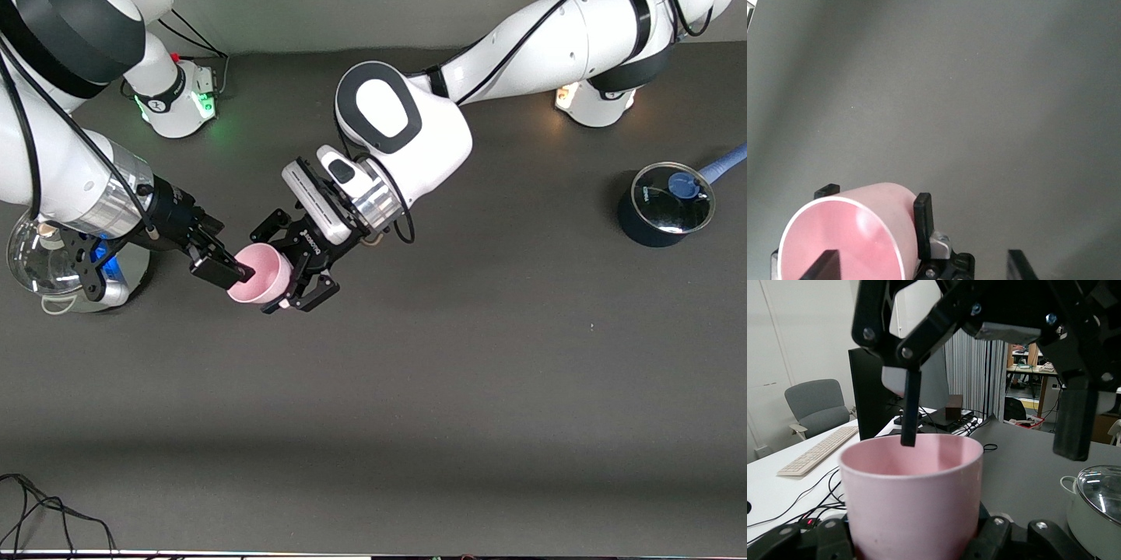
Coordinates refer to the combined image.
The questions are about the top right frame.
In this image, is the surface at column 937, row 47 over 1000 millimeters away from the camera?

No.

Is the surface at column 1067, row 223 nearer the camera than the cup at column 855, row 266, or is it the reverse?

That would be the cup at column 855, row 266.

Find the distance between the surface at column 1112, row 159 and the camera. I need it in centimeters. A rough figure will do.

About 55 centimeters from the camera.

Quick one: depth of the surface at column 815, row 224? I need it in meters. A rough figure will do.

I'd say 0.19 meters.

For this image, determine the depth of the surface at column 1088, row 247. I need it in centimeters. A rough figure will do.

Approximately 63 centimeters.

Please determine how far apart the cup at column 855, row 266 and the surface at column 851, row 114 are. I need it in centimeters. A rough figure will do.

Best guess: 44 centimeters.

